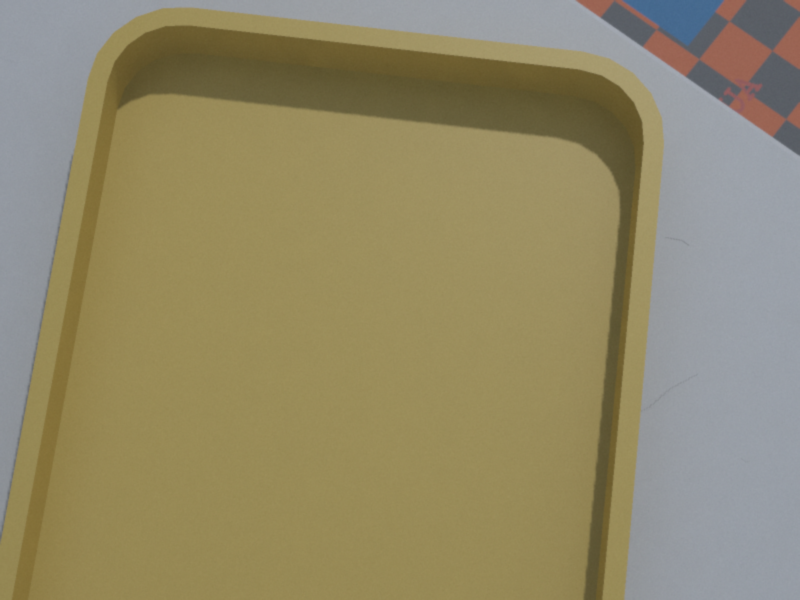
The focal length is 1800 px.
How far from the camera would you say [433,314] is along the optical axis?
0.422m

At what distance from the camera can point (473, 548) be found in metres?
0.406

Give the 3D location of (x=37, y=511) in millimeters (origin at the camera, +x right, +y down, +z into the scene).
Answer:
(-81, 47, 402)

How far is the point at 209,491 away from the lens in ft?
1.345

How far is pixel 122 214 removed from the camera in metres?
0.429

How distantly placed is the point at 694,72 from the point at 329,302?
2.631 feet

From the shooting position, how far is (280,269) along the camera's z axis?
425 mm

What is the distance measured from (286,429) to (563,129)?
99 mm

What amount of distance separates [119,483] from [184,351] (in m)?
0.034

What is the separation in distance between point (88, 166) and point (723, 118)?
0.502 feet

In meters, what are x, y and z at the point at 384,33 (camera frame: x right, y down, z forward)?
(-0.004, -0.063, 0.425)

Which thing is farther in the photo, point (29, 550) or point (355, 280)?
point (355, 280)

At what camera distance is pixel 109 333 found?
0.421 meters

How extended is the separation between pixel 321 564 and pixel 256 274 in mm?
70

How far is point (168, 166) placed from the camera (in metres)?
0.433

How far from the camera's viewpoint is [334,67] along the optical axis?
1.440 ft

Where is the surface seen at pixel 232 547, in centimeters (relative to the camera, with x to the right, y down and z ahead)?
(-3.8, 5.6, 40.6)

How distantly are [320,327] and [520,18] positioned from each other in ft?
0.308

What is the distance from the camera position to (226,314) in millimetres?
422
